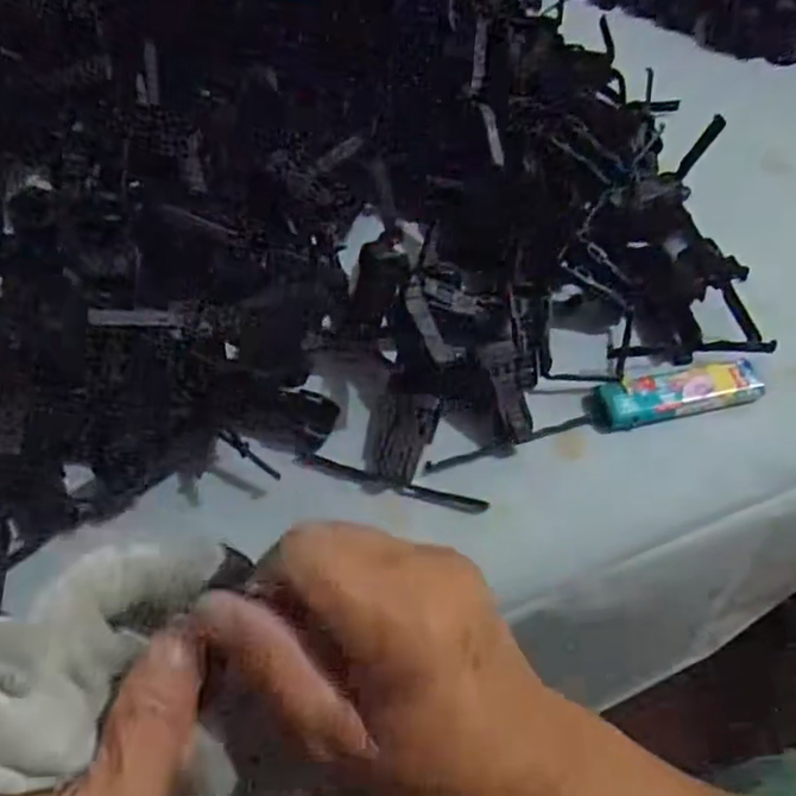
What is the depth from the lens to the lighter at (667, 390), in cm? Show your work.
Edges: (591, 411), (758, 375)
Real span across the view ≈ 8.0 cm
Span in the image = √((758 − 591)² + (411 − 375)²) = 171 px
Focal length ≈ 770 px
Distance from the camera = focal length × real span ÷ span in the image = 770 × 8.0 ÷ 171 = 36.0 cm
